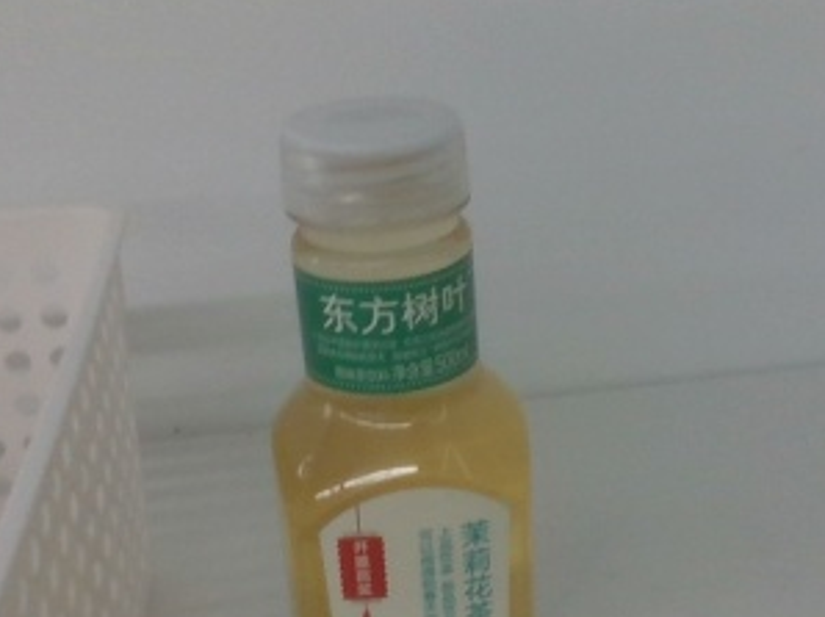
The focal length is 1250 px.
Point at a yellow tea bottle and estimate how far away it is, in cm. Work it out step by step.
Pixel: (402, 430)
Edge pixels: (283, 499), (529, 485)
Apparent size = √((529 - 283)² + (499 - 485)²) = 246 px
True size ≈ 5.6 cm
Depth = focal length × true size / apparent size = 1250 × 5.6 / 246 = 28.5 cm
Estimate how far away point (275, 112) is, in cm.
51.1
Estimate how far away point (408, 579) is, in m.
0.29
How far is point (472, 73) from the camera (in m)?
0.51
